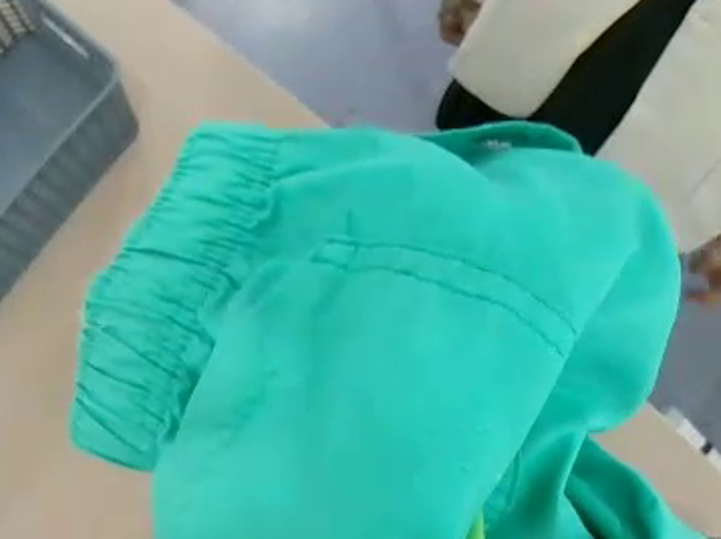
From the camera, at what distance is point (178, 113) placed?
0.73 m

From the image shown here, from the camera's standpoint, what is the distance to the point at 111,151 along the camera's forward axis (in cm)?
69.5

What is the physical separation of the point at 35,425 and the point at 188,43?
41.3cm

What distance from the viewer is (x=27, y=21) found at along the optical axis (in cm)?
72.1

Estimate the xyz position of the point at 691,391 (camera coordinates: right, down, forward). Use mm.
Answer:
(772, 274, 1590)

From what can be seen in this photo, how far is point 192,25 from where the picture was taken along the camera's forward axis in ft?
2.46

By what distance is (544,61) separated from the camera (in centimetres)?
68.3

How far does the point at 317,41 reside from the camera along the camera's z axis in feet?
5.62

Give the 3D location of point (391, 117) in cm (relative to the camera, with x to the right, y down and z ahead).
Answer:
(6.6, -35.1, 168.2)

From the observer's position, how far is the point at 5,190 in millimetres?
708

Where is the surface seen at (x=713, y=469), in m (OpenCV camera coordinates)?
(0.358, 0.199, 0.672)

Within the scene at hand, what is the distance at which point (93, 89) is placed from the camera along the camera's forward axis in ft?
2.39

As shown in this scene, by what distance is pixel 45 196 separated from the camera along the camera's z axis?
63.0 centimetres

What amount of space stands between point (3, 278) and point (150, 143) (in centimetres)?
19.5
